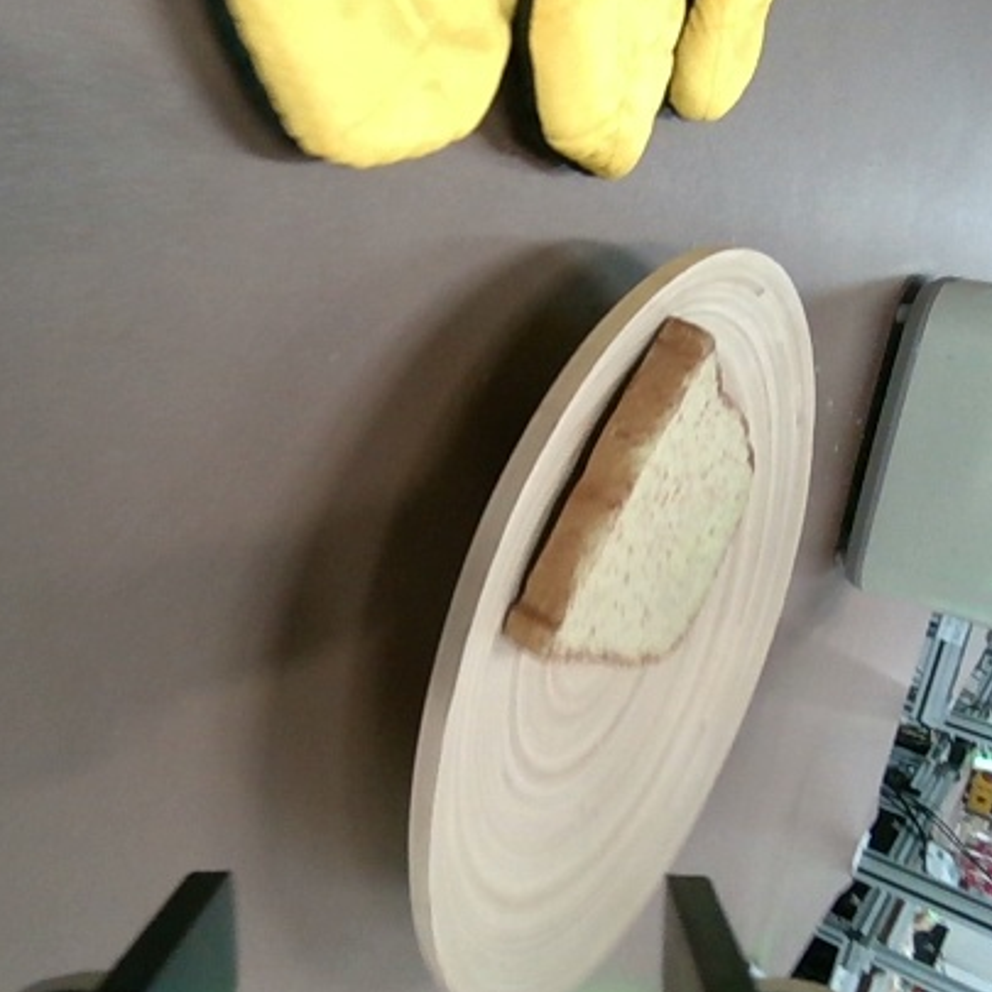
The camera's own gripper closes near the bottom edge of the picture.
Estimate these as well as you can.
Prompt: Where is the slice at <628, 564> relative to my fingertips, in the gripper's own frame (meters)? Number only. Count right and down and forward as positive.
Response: (0.05, -0.06, 0.16)

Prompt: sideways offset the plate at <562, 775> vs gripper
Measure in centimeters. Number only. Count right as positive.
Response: 3

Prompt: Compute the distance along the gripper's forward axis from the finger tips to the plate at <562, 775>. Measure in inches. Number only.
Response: 9

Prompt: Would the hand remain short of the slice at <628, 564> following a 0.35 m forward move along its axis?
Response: No

